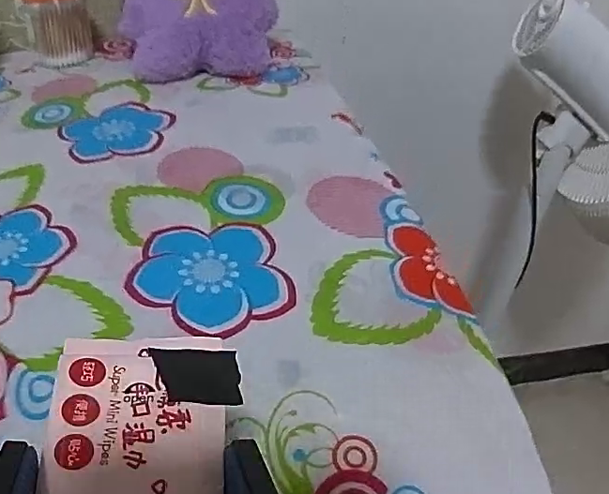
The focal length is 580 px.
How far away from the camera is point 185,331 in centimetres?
24.8

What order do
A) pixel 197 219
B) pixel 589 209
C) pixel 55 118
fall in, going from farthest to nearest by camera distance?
1. pixel 589 209
2. pixel 55 118
3. pixel 197 219

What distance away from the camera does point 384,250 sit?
0.31 m

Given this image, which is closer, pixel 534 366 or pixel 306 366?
pixel 306 366

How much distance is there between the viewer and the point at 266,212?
32.7 centimetres

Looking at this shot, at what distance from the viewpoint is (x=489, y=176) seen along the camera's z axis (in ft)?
2.69

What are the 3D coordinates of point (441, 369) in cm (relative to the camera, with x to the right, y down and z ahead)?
(6.2, 5.1, 24.7)

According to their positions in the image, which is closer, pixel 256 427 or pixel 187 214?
pixel 256 427

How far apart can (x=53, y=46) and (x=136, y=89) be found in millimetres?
123

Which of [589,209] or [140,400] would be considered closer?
[140,400]

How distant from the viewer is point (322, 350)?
24.9 centimetres

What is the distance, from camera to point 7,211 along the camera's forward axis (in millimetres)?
312

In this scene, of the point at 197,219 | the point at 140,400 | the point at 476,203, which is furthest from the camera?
the point at 476,203

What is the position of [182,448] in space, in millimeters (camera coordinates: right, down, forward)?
(-25, 43, 115)

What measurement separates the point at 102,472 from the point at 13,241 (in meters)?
0.22

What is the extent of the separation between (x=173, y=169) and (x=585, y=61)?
44.4cm

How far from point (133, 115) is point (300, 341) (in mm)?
252

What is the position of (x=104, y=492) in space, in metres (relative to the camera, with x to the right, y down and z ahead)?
(-0.039, 0.050, 0.105)

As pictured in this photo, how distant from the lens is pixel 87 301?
0.26 meters

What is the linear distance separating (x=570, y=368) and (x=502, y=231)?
53.3 cm

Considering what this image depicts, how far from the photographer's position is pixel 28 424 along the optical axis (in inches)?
7.86

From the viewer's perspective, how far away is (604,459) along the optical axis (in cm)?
108.8

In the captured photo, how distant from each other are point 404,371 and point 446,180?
60.5 centimetres
